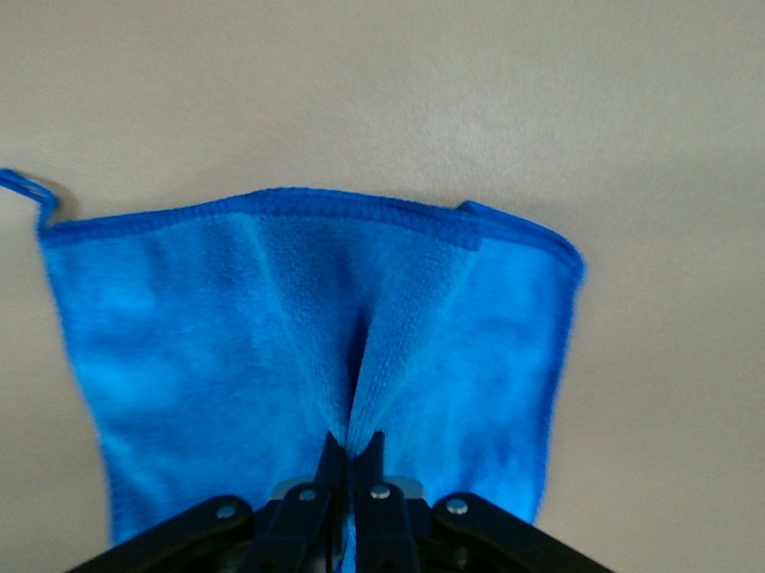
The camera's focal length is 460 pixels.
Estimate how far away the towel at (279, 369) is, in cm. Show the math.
True size ~ 19.8 cm
Opposite edges: (69, 356), (555, 387)
Size in pixels = sqrt((555 - 69)**2 + (387 - 356)**2) = 487 px
Distance from the camera = focal length * true size / size in pixels = 460 * 19.8 / 487 = 18.7 cm
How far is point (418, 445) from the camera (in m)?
0.18
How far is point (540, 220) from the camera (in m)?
0.19
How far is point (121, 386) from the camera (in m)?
0.18
